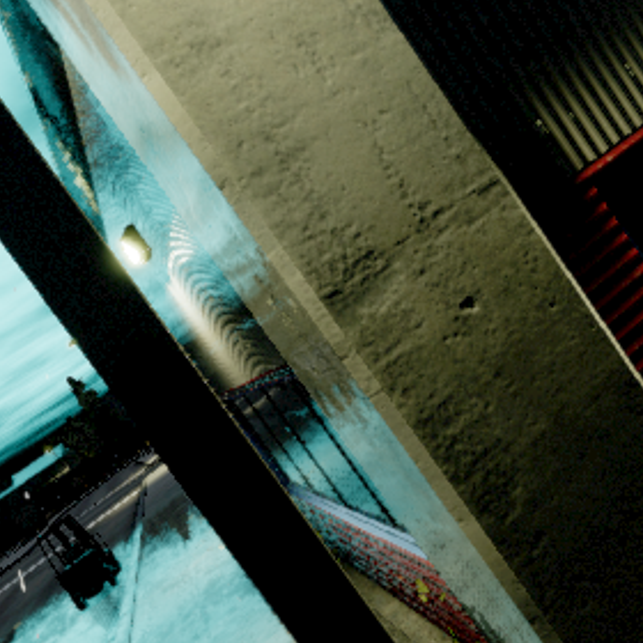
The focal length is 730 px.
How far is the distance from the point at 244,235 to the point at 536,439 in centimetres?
135

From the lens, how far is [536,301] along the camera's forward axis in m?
2.83

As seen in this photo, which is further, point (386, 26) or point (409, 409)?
point (386, 26)

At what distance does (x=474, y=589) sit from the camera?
123 inches

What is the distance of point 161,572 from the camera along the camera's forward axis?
16.1 meters

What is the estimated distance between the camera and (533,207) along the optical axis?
10.2ft

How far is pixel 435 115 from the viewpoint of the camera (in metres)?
2.84

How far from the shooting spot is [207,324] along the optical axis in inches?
262

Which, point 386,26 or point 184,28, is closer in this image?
point 184,28

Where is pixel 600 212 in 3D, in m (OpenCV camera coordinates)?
(1.27, -0.49, 3.19)

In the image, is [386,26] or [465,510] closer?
[465,510]

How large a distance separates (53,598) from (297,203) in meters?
27.6

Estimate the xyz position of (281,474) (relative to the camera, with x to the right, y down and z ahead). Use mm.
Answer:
(-486, 2034, 9972)

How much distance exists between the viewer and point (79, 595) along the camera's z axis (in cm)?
1980

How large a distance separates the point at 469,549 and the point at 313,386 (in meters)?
1.02

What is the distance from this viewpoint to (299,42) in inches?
109

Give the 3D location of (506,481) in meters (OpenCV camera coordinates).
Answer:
(0.70, 0.60, 2.70)

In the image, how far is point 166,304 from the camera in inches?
331

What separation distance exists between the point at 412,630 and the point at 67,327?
5571 mm

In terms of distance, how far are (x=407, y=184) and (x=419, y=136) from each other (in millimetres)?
206

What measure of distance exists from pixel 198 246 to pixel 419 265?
2.41 metres
